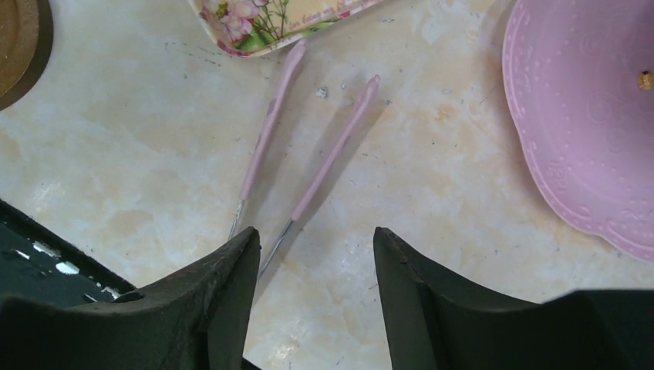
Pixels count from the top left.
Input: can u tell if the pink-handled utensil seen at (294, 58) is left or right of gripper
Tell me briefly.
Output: Relative to my fingers, the pink-handled utensil seen at (294, 58) is on my left.
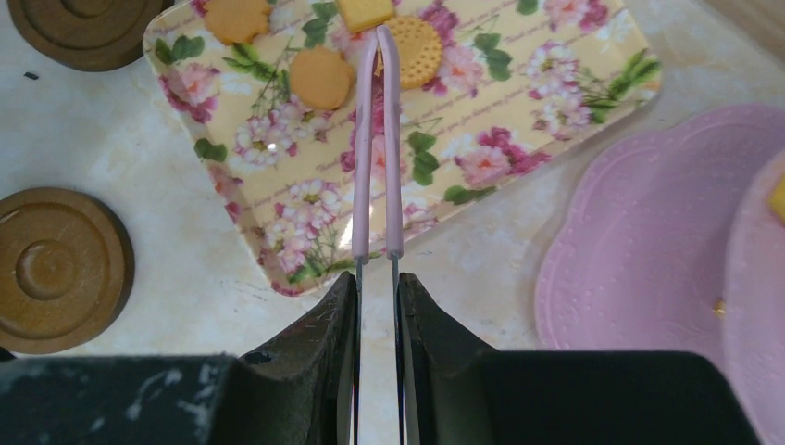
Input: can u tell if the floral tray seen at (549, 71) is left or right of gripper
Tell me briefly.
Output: Relative to my fingers, the floral tray seen at (549, 71) is on my right.
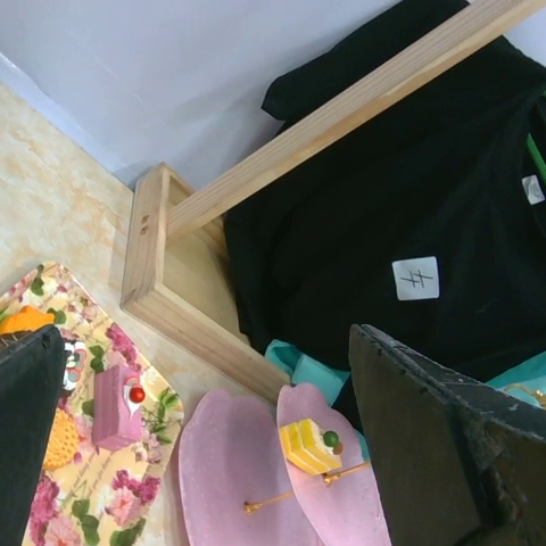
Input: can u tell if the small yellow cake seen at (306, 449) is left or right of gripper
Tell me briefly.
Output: Relative to my fingers, the small yellow cake seen at (306, 449) is on my right.
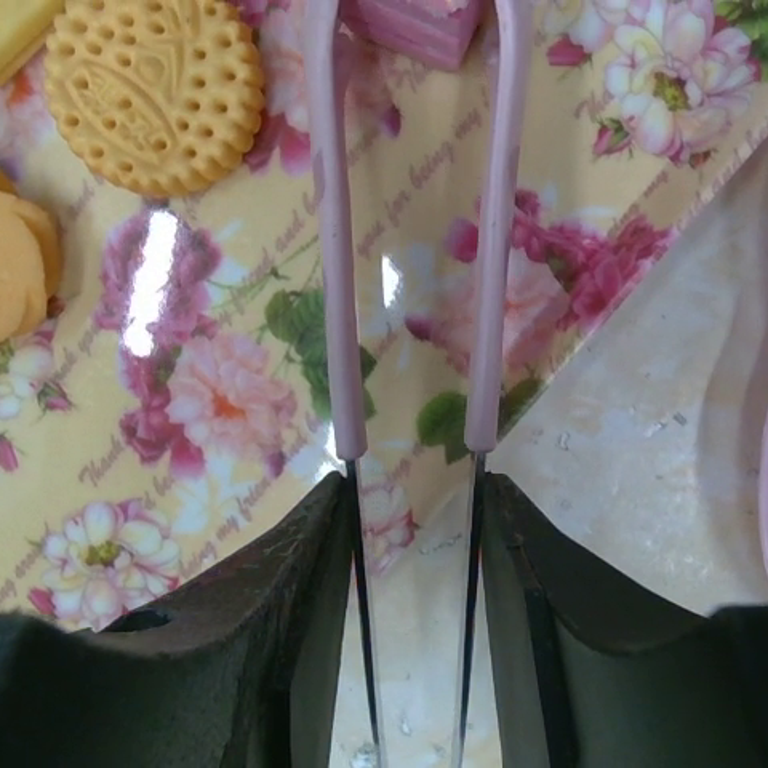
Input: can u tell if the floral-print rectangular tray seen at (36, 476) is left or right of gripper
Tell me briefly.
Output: Relative to my fingers, the floral-print rectangular tray seen at (36, 476) is on my left.
